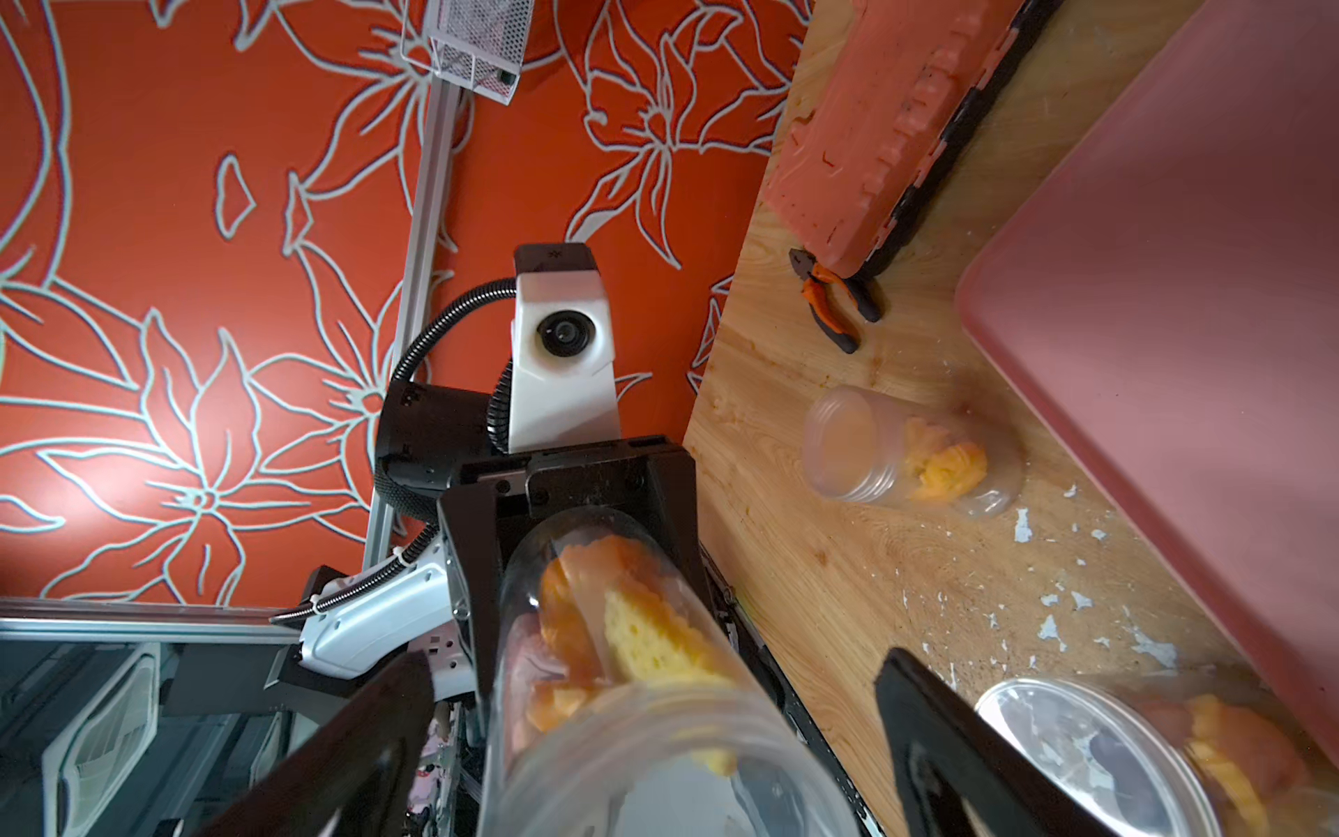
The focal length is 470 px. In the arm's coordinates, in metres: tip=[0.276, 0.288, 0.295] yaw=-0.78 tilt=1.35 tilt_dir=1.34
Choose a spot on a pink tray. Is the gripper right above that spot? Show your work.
Pink tray: at (1151, 294)
Going straight down, the gripper lands at: (703, 676)
Offset right in the image ≈ 0.033 m
Offset up in the image ≈ 0.172 m
Image right, in the arm's axes = (cos(yaw), sin(yaw)) = (cos(-0.78), sin(-0.78)) = (0.711, -0.703)
Image up, in the arm's axes = (-sin(yaw), cos(yaw)) = (0.703, 0.711)
Move = offset right × image right + offset up × image up = 0.033 × (0.711, -0.703) + 0.172 × (0.703, 0.711) = (0.144, 0.099) m
Goal = tip + move = (0.276, 0.288) + (0.144, 0.099) = (0.420, 0.387) m
Distance to move = √(0.144² + 0.099²) = 0.175 m
Lined up (within 0.02 m)? 0.175 ≥ 0.02, so no
